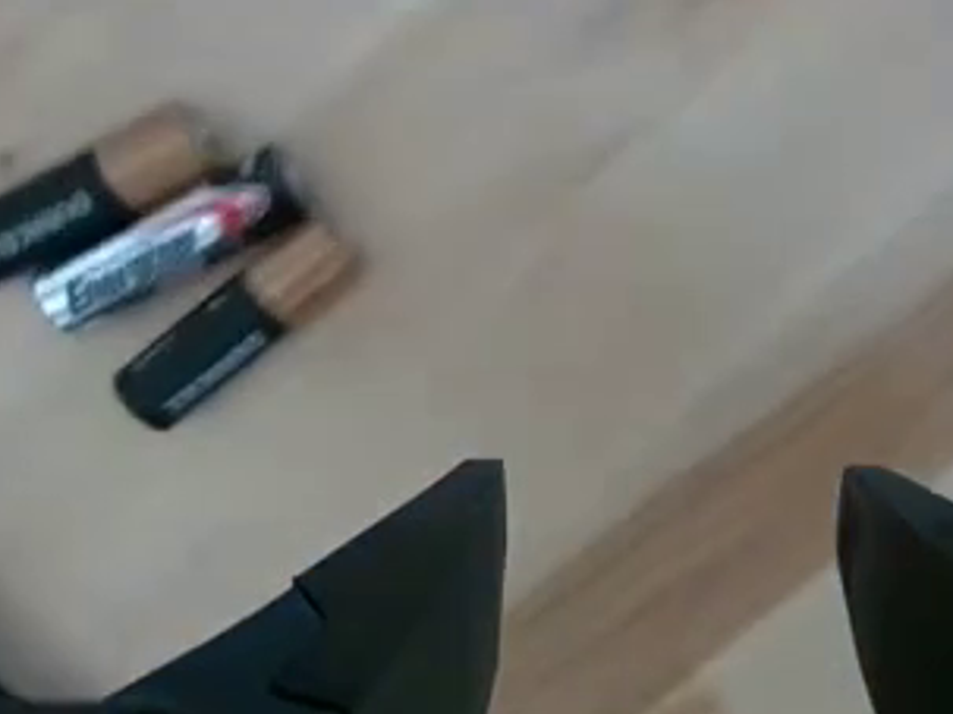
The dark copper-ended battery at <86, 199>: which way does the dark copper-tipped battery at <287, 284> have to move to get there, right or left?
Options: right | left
left

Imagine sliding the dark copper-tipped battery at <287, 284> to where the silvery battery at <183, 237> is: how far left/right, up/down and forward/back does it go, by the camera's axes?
left: 17 mm, up: 8 mm, back: 6 mm

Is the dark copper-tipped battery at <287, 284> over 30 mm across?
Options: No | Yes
No

